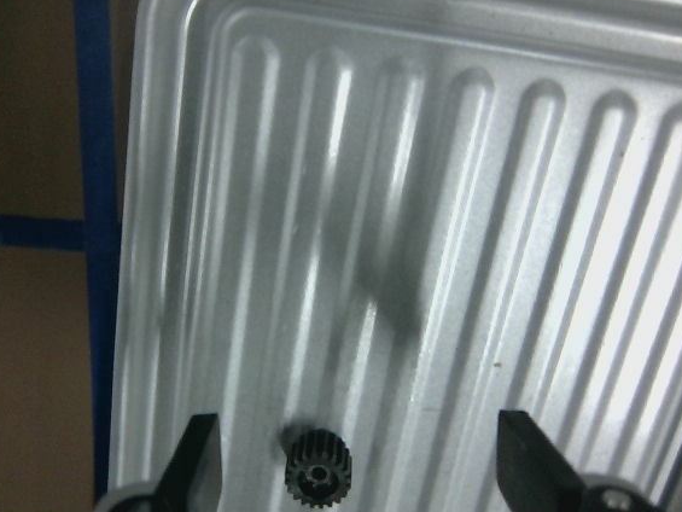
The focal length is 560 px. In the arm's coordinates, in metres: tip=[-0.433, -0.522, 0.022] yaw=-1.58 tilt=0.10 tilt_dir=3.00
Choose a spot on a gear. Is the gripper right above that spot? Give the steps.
Gear: at (319, 466)
Where the gripper would land: (352, 393)
Offset right in the picture ≈ -0.011 m
Offset up in the picture ≈ -0.022 m
Picture right, in the arm's axes = (cos(yaw), sin(yaw)) = (cos(-1.58), sin(-1.58)) = (-0.009, -1.000)
Picture up, in the arm's axes = (-sin(yaw), cos(yaw)) = (1.000, -0.009)
Move = offset right × picture right + offset up × picture up = -0.011 × (-0.009, -1.000) + (-0.022) × (1.000, -0.009) = (-0.022, 0.011) m
New position = tip + move = (-0.433, -0.522) + (-0.022, 0.011) = (-0.455, -0.511) m
Length of the move = √((-0.022)² + 0.011²) = 0.025 m
Lined up (within 0.02 m)? 0.025 ≥ 0.02, so no
